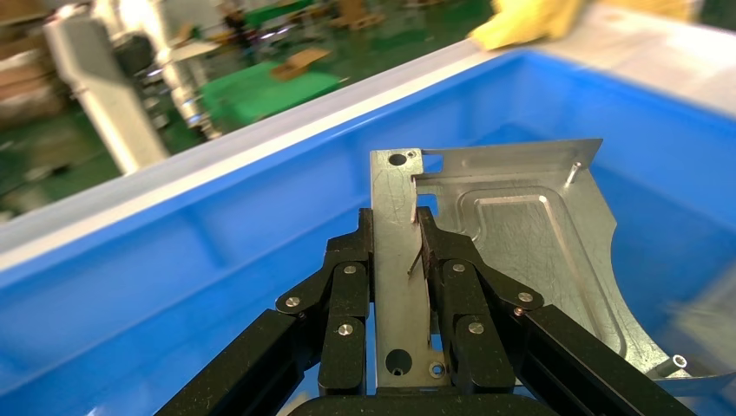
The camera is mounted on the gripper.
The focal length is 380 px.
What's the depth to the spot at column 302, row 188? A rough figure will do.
29 centimeters

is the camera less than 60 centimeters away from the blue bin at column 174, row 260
Yes

